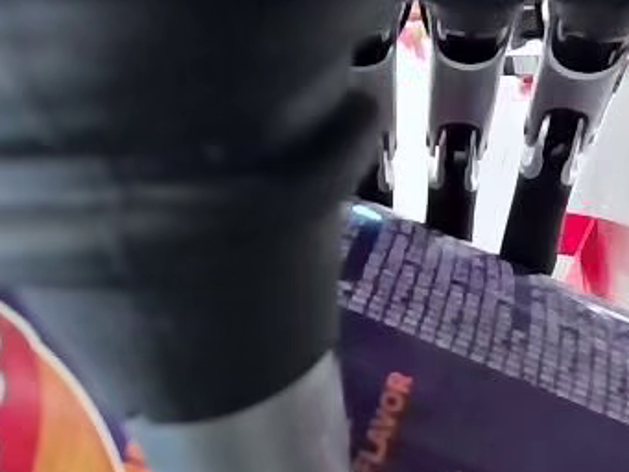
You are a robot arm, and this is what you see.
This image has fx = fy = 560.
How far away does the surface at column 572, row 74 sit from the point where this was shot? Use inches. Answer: About 4.7 in.
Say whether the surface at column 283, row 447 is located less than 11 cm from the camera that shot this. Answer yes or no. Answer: yes
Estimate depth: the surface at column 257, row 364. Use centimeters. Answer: Maybe 6.2 cm.
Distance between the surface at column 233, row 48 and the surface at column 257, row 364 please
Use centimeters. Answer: They're about 3.3 cm apart.
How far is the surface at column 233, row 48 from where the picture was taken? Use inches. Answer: 1.8 in from the camera.
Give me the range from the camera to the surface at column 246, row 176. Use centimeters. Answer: The surface at column 246, row 176 sits about 5.2 cm away.
